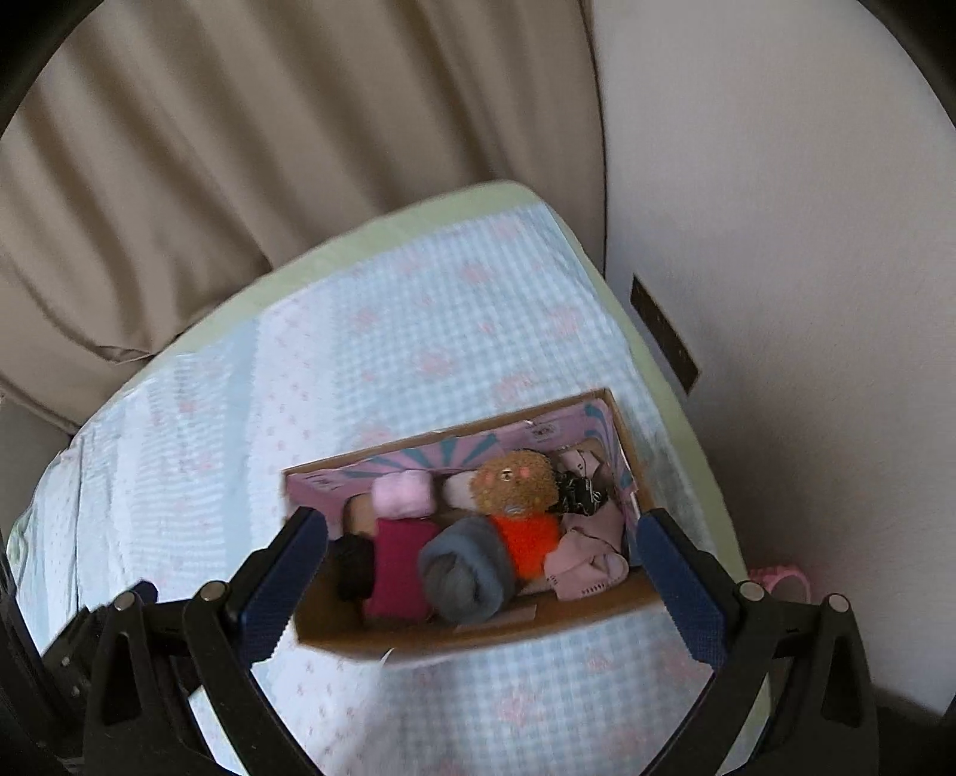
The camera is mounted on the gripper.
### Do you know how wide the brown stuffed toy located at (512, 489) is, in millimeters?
58

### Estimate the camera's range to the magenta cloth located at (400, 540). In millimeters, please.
318

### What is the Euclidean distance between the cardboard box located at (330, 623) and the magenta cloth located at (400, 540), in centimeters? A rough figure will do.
11

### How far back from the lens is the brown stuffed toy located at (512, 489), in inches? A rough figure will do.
12

